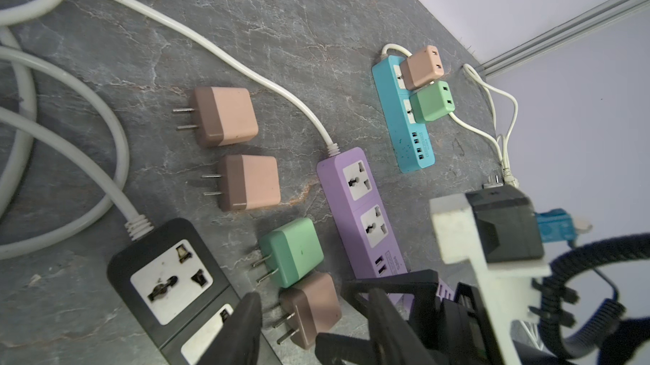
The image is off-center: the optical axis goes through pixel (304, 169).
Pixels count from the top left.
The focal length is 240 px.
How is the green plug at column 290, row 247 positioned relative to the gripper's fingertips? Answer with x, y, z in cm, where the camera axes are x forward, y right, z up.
[10.8, -1.6, -1.1]

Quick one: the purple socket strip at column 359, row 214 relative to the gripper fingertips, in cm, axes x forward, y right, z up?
[15.6, 5.2, 0.6]

